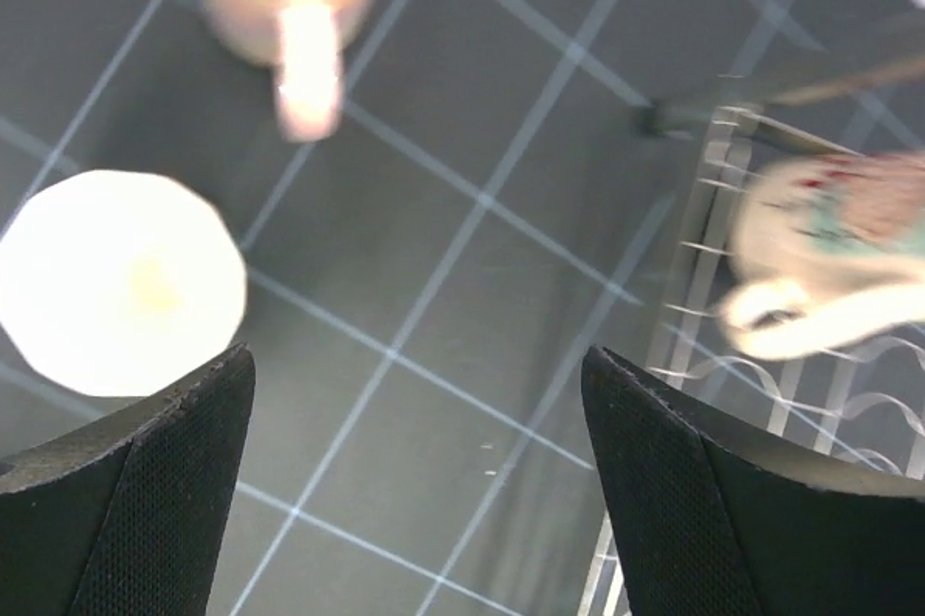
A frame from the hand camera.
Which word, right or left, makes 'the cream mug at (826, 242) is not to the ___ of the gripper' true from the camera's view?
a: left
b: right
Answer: a
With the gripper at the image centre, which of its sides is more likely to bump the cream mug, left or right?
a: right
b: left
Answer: a
